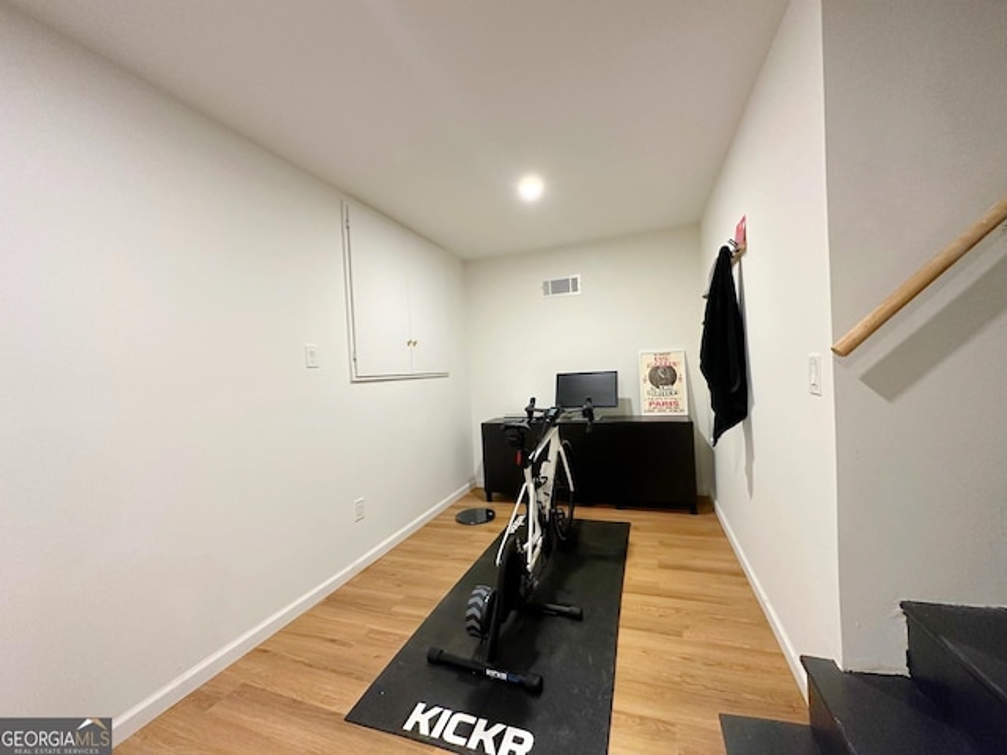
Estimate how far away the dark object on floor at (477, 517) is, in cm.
329.7
